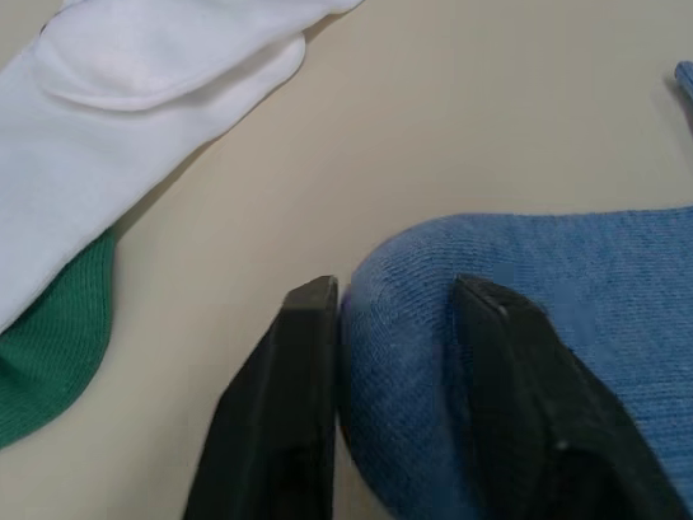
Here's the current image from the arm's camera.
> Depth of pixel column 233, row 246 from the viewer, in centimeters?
13.4 centimeters
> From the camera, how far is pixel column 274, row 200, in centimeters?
14.3 centimeters
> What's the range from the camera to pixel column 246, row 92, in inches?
6.5 inches
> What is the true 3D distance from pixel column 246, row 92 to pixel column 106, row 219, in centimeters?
6.5 centimeters
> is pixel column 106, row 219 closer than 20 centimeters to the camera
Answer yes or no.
yes
